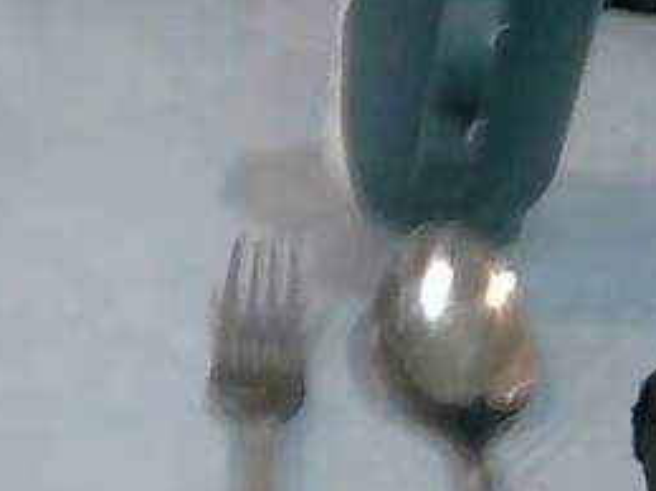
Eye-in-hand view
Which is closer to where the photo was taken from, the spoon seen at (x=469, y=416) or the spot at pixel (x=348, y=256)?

The spoon seen at (x=469, y=416)

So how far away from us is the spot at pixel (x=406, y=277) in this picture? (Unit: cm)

Roughly 28.8 cm

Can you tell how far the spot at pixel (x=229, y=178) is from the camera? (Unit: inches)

Roughly 14.5 in

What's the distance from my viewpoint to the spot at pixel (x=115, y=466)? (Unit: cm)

Roughly 21.8 cm

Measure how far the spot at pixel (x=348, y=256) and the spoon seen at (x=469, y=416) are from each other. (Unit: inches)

Roughly 3.4 in

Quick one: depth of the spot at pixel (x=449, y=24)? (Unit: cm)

Roughly 28.2 cm

